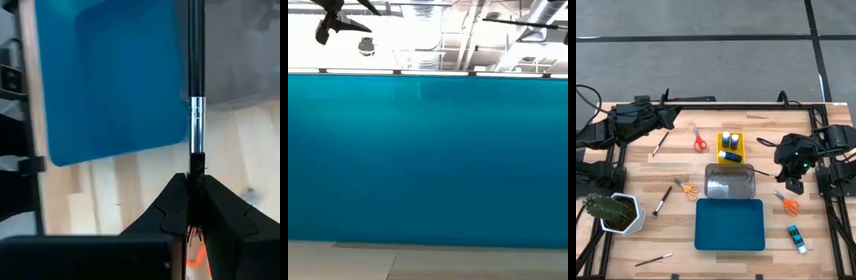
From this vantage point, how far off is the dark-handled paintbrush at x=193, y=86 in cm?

8.9 cm

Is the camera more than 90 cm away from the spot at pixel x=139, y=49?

no

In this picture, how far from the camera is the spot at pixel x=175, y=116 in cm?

32.7 cm

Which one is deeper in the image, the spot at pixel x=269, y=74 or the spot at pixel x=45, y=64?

the spot at pixel x=45, y=64

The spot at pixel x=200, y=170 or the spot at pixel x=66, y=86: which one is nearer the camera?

the spot at pixel x=200, y=170

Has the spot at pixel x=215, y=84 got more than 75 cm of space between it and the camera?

no

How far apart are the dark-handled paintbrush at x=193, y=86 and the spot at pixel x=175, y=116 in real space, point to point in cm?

24.0 cm

